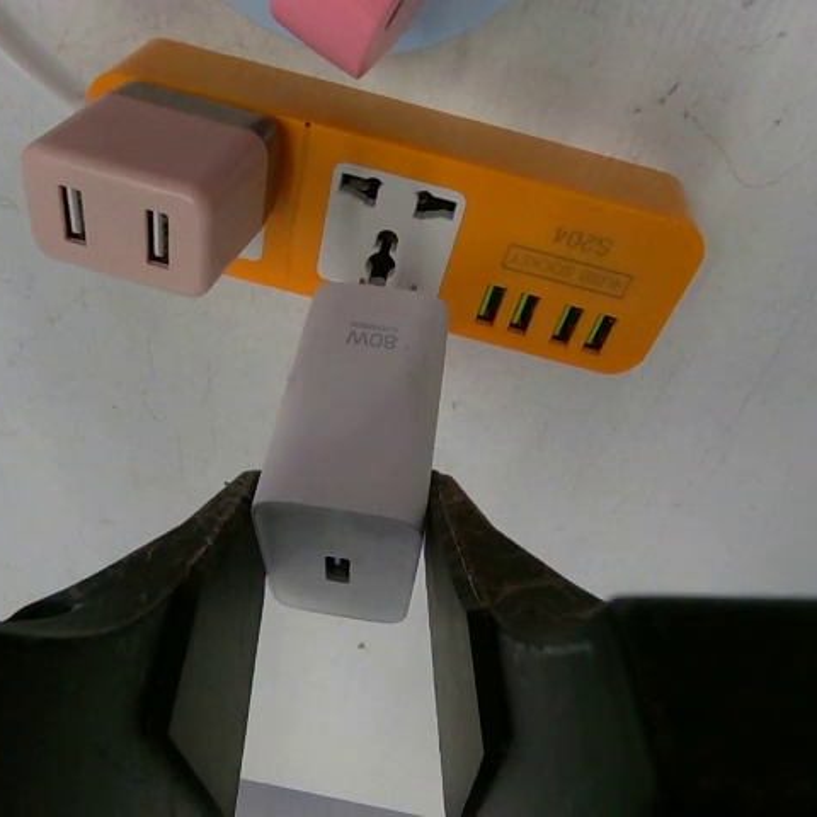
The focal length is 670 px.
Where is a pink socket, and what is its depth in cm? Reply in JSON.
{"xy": [353, 33], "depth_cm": 9.6}
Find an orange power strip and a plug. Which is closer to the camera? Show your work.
Orange power strip: pixel (576, 259), depth: about 17.0 cm
Plug: pixel (148, 191), depth: about 12.6 cm
Compare the depths: 12.6 < 17.0
Answer: plug
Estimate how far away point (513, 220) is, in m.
0.167
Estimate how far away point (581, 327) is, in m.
0.183
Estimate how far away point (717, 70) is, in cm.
16.4
